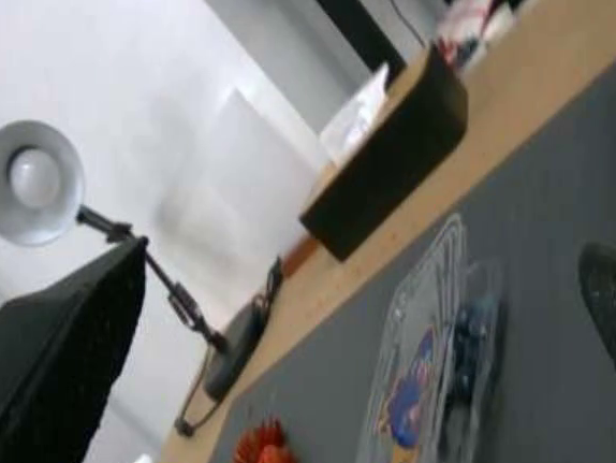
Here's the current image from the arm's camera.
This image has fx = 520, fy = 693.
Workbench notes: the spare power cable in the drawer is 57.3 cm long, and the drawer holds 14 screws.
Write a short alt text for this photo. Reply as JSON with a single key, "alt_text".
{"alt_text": "Tilted view of a desk with a lamp, a tissue box and clear plastic packaging on a grey mat"}
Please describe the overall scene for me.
The camera is tilted, looking across a wooden desk partly covered by a dark grey mat, with a pale wall behind it. A desk lamp and a dark-sided box with white tissue sticking out stand towards the back, while clear plastic packaging and a spiky red-orange object are on the mat. Dark shapes that look like gripper fingers show at the left and right edges.
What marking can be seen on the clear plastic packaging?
A colourful blue, orange and yellow graphic
From the camera, how far is the point at (337, 143), in m? A rough figure will do. Leave out the unit.
0.71
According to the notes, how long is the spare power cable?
57.3 cm
